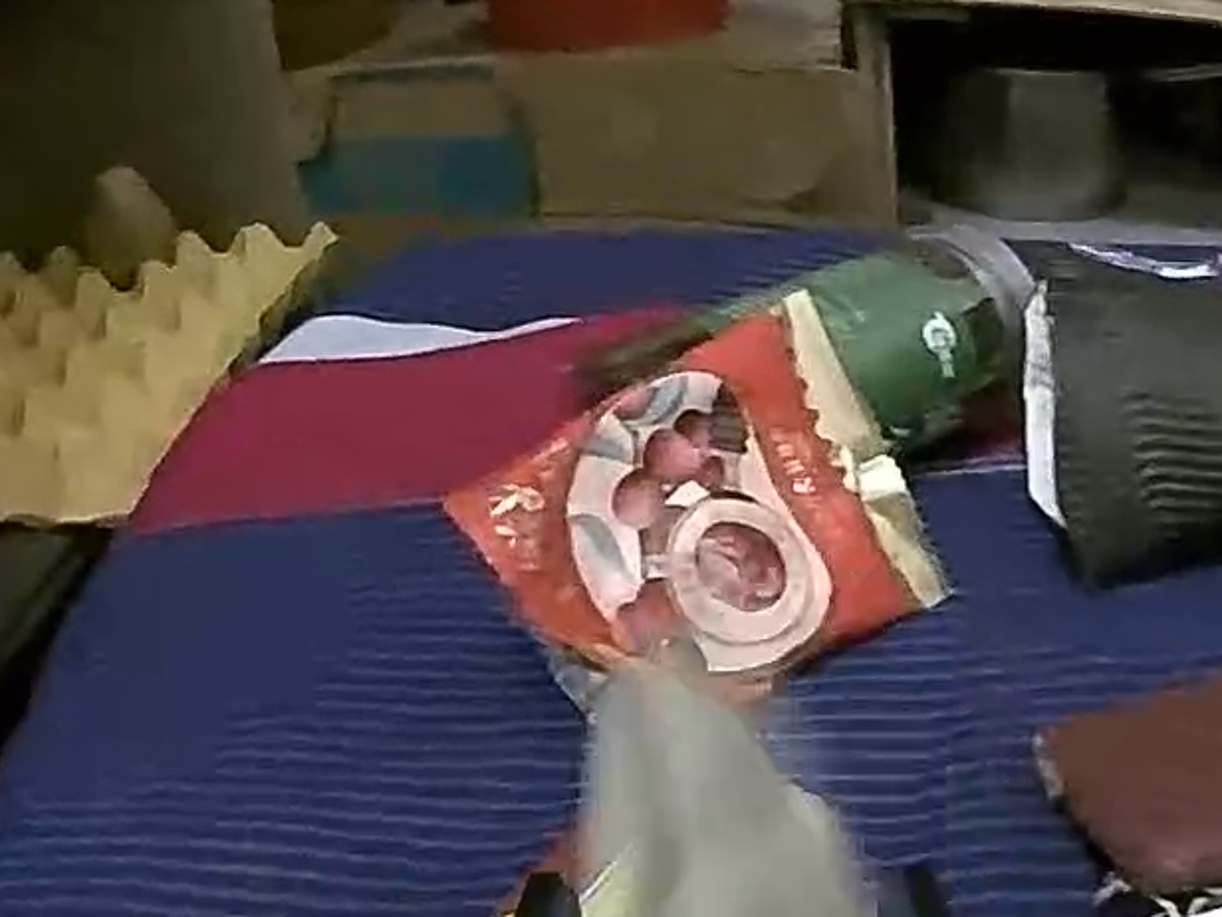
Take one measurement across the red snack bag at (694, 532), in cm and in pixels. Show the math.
Physical size ~ 7.0 cm
Edges: (620, 393), (773, 678)
Size in pixels = sqrt((773 - 620)**2 + (678 - 393)**2) = 323 px
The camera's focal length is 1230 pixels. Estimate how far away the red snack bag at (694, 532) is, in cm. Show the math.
Depth = focal length * physical size / size in pixels = 1230 * 7.0 / 323 = 26.7 cm
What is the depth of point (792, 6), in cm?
77.2
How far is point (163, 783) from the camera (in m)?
0.255
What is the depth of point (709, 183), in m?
0.672
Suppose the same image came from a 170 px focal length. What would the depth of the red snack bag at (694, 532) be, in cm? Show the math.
Depth = focal length * physical size / size in pixels = 170 * 7.0 / 323 = 3.7 cm
